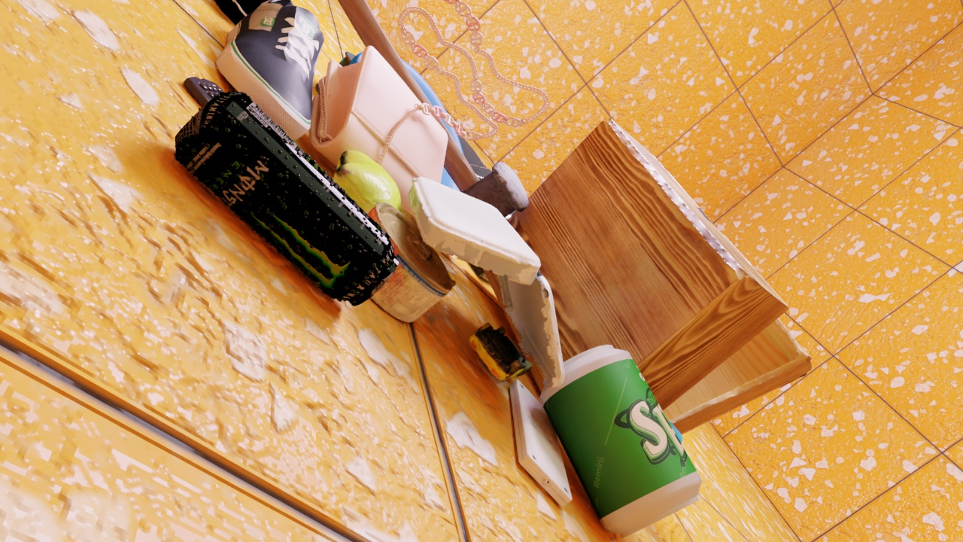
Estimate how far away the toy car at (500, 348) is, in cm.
61.1
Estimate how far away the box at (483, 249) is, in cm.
59.0
